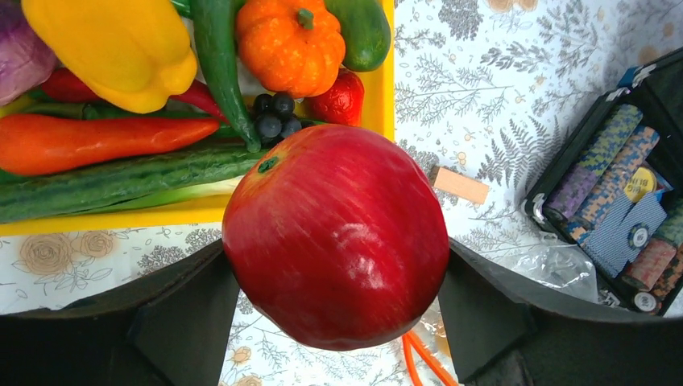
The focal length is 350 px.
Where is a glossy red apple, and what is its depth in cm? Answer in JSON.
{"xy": [333, 232], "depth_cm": 9.9}
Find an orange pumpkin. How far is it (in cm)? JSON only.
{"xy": [290, 44], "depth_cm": 23.3}
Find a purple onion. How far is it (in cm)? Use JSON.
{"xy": [20, 49], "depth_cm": 20.9}
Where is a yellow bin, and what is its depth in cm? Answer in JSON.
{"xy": [161, 215], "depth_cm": 28.5}
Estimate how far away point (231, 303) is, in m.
0.130
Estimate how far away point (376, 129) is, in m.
0.339
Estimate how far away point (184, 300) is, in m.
0.092
